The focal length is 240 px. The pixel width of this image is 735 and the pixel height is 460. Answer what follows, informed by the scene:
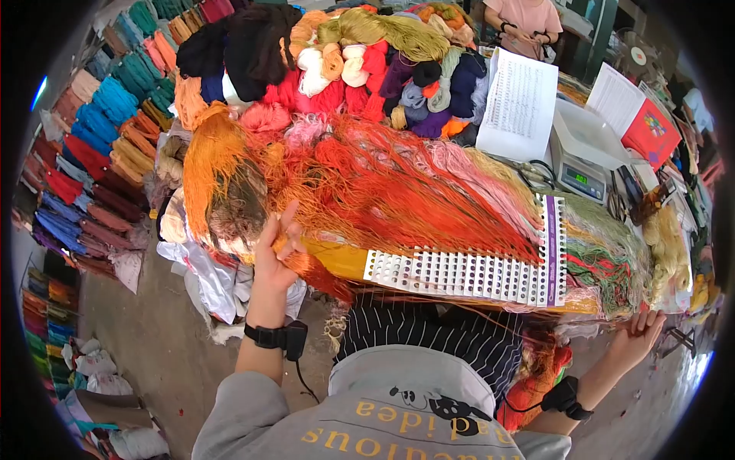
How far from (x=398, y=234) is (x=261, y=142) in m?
0.407

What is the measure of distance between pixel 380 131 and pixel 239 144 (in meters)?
0.339

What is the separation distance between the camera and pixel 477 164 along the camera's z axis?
0.527 metres

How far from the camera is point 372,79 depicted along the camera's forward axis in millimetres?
452

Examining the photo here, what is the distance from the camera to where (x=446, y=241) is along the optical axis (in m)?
0.449

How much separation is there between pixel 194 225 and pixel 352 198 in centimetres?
42.6

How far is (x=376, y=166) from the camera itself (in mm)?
519

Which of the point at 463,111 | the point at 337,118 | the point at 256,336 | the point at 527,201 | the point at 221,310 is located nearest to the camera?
the point at 256,336

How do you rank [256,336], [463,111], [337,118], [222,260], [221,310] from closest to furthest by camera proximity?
1. [256,336]
2. [463,111]
3. [337,118]
4. [222,260]
5. [221,310]

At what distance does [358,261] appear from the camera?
0.486 meters

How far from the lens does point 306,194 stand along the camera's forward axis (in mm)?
521

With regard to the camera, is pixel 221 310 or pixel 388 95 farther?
pixel 221 310

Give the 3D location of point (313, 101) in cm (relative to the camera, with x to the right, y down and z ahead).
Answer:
(-13.8, -31.9, 49.5)

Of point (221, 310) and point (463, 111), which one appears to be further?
point (221, 310)

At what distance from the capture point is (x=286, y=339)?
1.144 feet

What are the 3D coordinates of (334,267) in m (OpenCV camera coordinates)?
(-0.075, 0.072, 0.491)

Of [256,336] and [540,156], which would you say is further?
[540,156]

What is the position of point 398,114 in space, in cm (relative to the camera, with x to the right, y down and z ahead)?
(6.4, -27.6, 50.1)

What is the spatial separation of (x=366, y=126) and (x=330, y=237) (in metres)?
0.269

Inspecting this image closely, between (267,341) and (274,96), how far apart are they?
55.9 cm

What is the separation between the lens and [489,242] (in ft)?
1.411

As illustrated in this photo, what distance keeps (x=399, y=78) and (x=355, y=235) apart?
14.68 inches

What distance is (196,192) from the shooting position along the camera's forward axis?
0.452 meters
